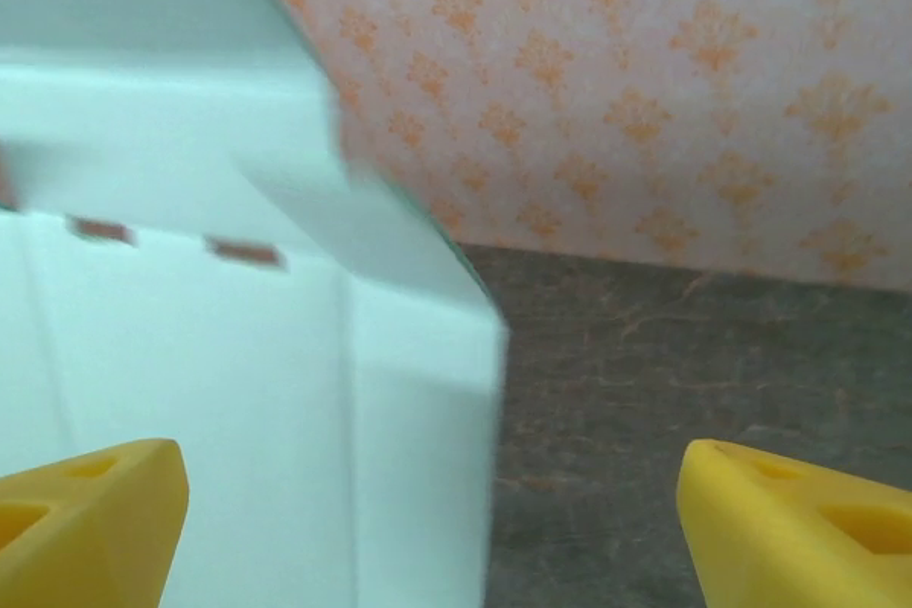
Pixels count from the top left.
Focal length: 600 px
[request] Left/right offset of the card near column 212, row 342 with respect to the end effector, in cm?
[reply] 5.9 left
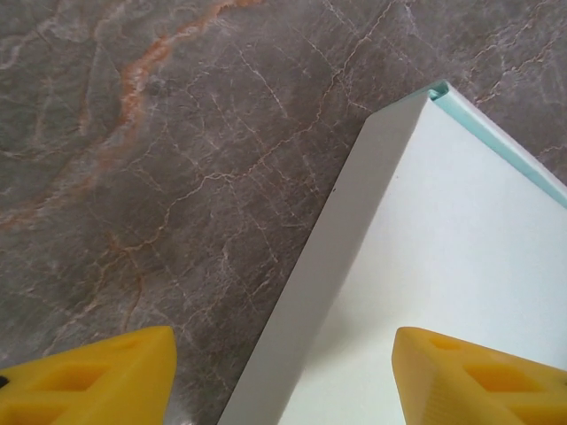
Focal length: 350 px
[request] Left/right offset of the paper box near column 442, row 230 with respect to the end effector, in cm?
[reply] 5.7 right
